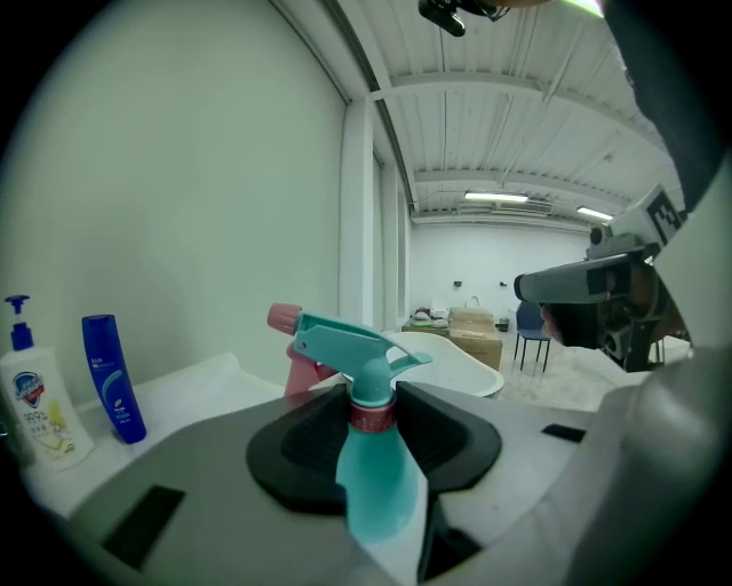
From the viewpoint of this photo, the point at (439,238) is 145.7 inches away.
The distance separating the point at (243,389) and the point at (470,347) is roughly 72.0 inches.
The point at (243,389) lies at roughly 10.7 inches from the camera.
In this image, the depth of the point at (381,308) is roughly 77.4 inches.
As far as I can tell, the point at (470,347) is 60.5 inches from the camera.
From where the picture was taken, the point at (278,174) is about 22.8 inches away.
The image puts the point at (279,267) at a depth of 25.0 inches.
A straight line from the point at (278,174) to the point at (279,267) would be 15.3 inches long.
